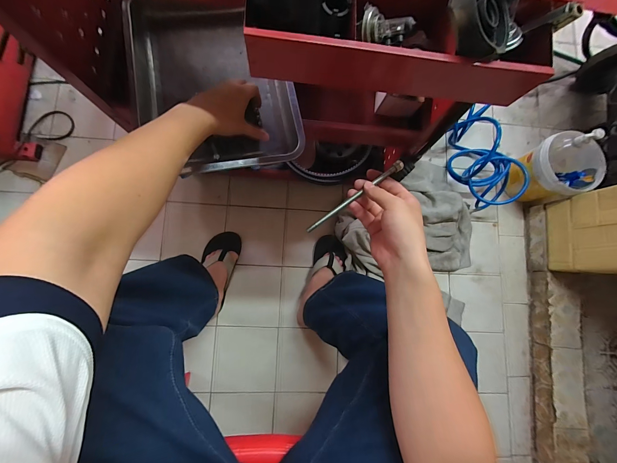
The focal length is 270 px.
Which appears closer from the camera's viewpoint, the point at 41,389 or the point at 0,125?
the point at 41,389

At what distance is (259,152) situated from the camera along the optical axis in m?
0.51

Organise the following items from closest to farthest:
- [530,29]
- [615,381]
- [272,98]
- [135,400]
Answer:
[530,29] < [135,400] < [272,98] < [615,381]

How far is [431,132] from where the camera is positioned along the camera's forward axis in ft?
1.73

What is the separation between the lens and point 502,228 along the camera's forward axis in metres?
0.96

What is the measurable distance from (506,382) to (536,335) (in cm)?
18.8

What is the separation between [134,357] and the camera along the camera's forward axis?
36.0 centimetres

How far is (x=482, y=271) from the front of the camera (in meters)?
0.93

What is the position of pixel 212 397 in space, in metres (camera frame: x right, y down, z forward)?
(-0.295, 0.511, 0.817)

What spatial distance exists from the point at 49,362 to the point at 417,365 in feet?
1.09

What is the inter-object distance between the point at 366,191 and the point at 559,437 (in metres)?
1.05

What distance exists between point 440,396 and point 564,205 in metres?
0.88

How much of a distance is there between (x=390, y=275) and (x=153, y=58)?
1.949 feet

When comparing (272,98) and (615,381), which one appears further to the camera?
(615,381)

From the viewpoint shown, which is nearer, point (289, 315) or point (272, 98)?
point (272, 98)

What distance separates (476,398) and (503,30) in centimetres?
39.1

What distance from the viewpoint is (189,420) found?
1.272 feet

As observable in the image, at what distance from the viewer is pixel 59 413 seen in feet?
0.54

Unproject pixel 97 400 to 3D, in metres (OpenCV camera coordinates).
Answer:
(-0.244, 0.196, 0.308)

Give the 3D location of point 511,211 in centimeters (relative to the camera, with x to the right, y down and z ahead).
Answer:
(73.7, -7.3, 96.6)

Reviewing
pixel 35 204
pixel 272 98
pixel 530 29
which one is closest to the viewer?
pixel 35 204

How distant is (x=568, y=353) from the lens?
84.9 cm

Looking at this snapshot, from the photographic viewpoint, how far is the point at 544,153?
792mm
